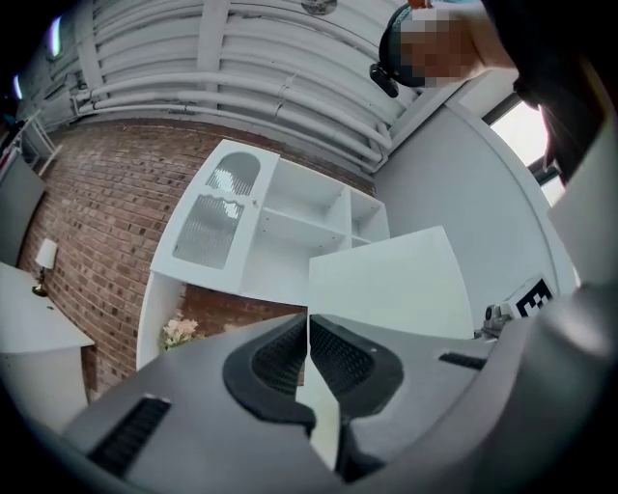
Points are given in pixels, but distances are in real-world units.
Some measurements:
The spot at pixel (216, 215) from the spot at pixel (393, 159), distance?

Approx. 171.4cm

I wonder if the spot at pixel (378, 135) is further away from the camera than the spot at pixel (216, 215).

Yes

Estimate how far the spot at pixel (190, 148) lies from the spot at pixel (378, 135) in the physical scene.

Approx. 151.7cm

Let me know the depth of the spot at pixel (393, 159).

Approx. 131.0cm

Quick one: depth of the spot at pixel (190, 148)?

Approx. 82.4cm

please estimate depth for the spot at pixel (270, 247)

Approx. 74.8cm

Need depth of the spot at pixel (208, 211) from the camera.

Approx. 44.7cm

